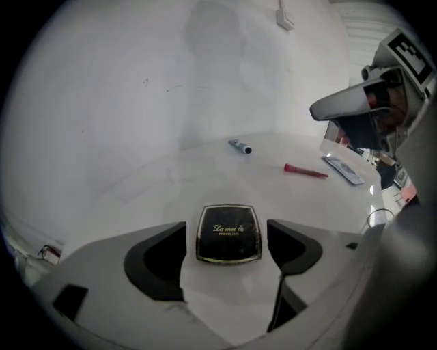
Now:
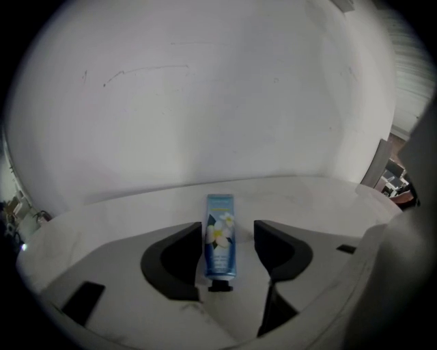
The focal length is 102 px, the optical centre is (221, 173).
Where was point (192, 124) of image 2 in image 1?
[217, 112]
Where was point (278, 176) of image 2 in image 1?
[254, 133]
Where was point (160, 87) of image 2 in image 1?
[205, 97]
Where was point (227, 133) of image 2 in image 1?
[230, 115]
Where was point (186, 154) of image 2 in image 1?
[215, 125]
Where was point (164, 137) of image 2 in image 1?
[207, 118]
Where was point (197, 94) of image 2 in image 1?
[219, 100]
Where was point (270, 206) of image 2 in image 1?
[252, 140]
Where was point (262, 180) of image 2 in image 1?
[247, 135]
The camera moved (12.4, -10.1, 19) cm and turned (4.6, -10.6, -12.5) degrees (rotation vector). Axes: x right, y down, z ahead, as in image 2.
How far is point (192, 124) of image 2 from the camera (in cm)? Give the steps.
Same point in image 1: (217, 112)
Lens distortion: too large to triangulate
Depth by eye ≈ 12.3 cm
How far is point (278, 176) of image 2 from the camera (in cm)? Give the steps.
Same point in image 1: (254, 133)
Lens distortion: too large to triangulate
Depth by eye ≈ 19.1 cm
